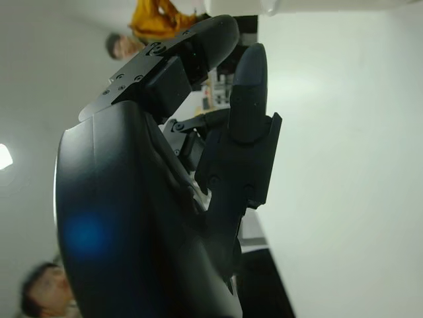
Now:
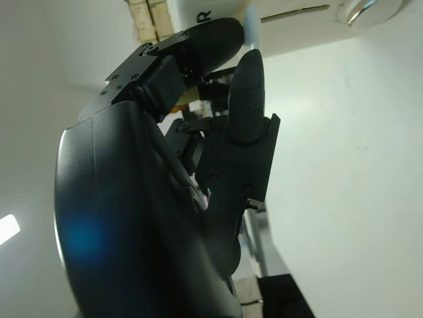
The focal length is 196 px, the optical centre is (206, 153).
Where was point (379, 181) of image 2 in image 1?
[372, 160]
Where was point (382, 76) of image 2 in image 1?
[403, 54]
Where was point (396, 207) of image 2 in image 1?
[382, 185]
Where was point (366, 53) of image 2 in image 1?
[394, 27]
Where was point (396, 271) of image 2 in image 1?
[366, 242]
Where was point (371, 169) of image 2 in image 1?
[368, 147]
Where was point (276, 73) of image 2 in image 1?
[297, 37]
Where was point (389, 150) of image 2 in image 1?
[390, 130]
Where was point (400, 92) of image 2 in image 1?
[417, 73]
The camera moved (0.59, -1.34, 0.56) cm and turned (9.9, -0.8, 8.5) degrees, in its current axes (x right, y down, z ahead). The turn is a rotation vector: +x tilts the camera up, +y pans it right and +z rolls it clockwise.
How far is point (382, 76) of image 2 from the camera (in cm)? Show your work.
Same point in image 1: (403, 54)
Lens distortion: too large to triangulate
Depth by eye ≈ 17.9 cm
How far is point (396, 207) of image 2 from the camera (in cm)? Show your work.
Same point in image 1: (382, 185)
Lens distortion: small
With the camera's turn undone = (382, 185) rotated by (-9.9, 0.8, -8.5) degrees = (398, 193)
Parallax in y = 193 − 207 = -14 px
Pixels from centre = 193 − 153 = 40 px
Depth = (focal length × move down − pixels from centre × move ahead) ÷ parallax = (196 × (-1.34) − 40 × 0.56) ÷ (-14) = (-262.64 − 22.4) ÷ (-14) = -285.04 ÷ (-14) = 20.4 cm
